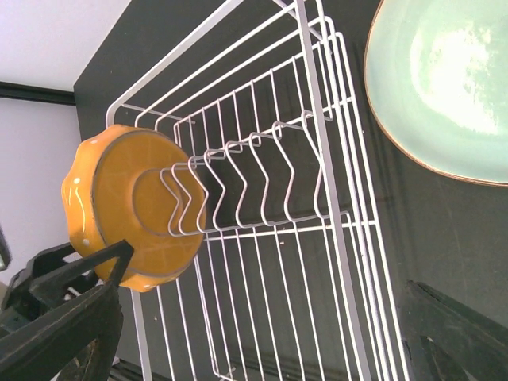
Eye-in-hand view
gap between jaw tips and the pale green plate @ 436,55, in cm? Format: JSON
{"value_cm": 24.1}
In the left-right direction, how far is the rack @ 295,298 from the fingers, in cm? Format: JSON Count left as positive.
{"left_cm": -4.5}
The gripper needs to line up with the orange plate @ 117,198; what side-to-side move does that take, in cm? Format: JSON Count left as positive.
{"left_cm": 14.4}
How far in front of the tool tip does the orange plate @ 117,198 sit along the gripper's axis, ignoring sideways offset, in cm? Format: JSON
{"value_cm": 20.9}
